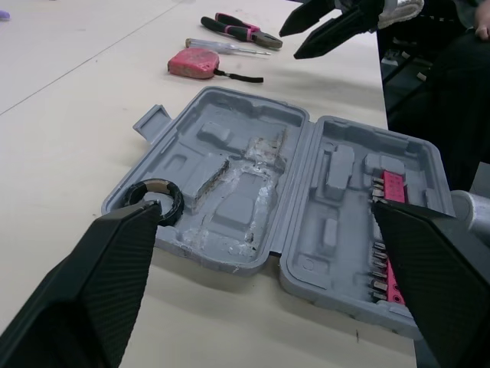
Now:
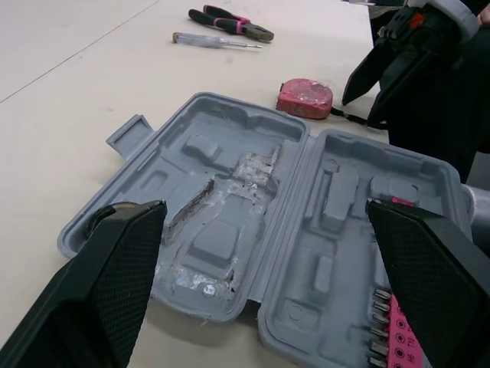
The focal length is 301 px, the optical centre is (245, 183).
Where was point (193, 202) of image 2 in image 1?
[213, 178]
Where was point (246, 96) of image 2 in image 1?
[248, 90]
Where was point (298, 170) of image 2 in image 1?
[301, 151]
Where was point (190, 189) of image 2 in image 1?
[208, 168]
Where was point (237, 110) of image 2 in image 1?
[243, 101]
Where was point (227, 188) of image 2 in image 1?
[240, 168]
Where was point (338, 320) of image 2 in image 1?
[345, 268]
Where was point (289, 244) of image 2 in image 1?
[299, 210]
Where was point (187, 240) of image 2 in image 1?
[210, 210]
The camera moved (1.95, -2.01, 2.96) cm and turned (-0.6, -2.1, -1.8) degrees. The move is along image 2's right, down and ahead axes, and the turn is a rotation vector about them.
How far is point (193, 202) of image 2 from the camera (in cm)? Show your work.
Same point in image 1: (213, 178)
Lens distortion: small
With the camera's turn undone = (213, 178) rotated by (0.6, 2.1, 1.8) degrees = (224, 174)
Disparity in x = 224 - 193 = 31 px
Pixels from centre = 224 - 245 = -21 px
Depth = (focal length × move right - pixels from centre × move ahead) / disparity = (301 × 1.95 - (-21) × 2.96) / 31 = (586.95 - (-62.16)) / 31 = 649.11 / 31 = 20.9 cm
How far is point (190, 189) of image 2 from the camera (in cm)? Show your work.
Same point in image 1: (208, 168)
Lens distortion: small
With the camera's turn undone = (208, 168) rotated by (0.6, 2.1, 1.8) degrees = (220, 164)
Disparity in x = 220 - 190 = 30 px
Pixels from centre = 220 - 245 = -25 px
Depth = (focal length × move right - pixels from centre × move ahead) / disparity = (301 × 1.95 - (-25) × 2.96) / 30 = (586.95 - (-74)) / 30 = 660.95 / 30 = 22.0 cm
